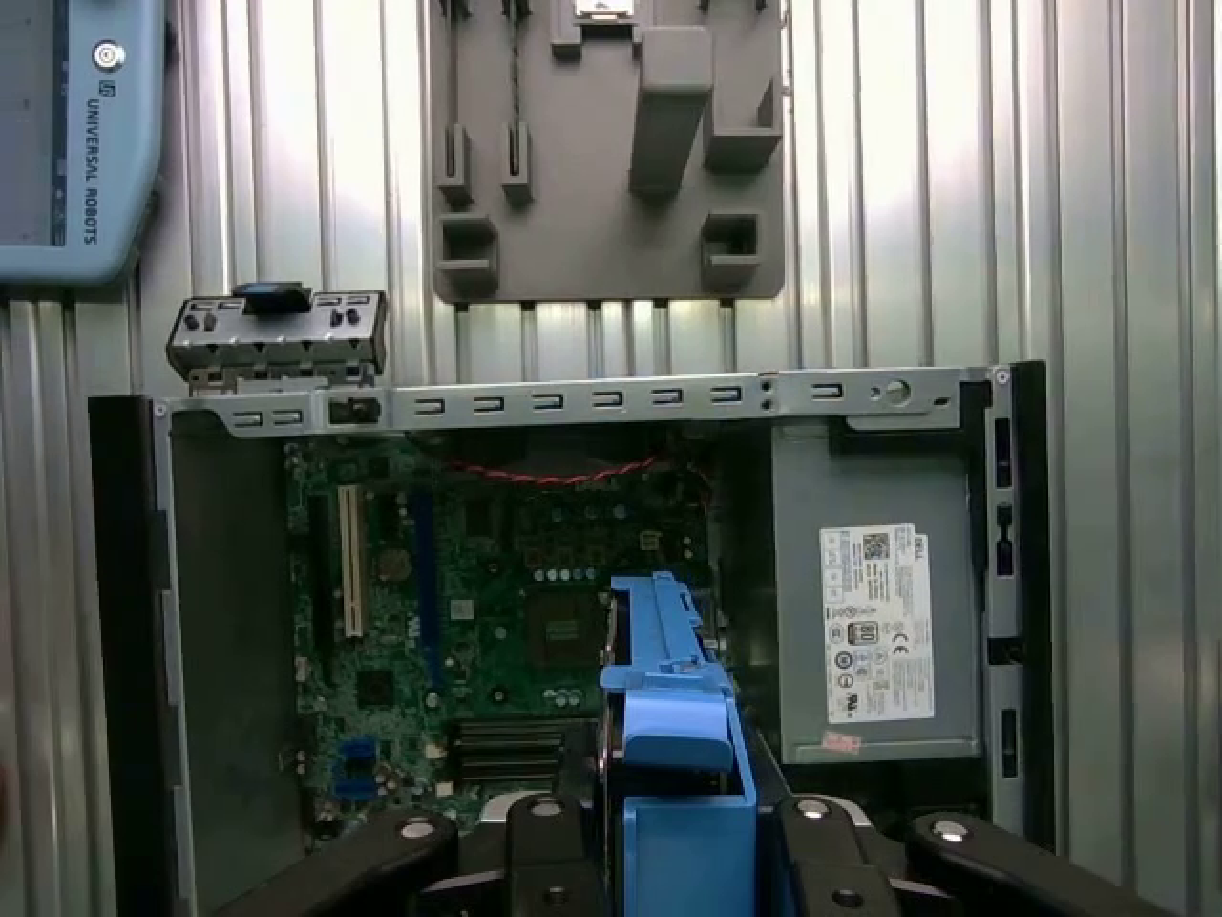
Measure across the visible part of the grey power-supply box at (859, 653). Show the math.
Physical size ≈ 11.9 cm
Endpoints: (850, 458), (864, 760)
Size in the image = √((864 - 850)² + (760 - 458)²) = 302 px
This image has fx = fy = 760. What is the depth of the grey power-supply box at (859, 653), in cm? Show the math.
Depth = focal length · physical size / size in the image = 760 · 11.9 / 302 = 29.9 cm
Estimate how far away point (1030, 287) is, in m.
0.453
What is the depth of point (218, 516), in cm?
33.8
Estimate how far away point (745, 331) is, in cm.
45.2
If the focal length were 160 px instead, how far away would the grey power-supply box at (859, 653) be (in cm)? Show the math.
Depth = focal length · physical size / size in the image = 160 · 11.9 / 302 = 6.3 cm
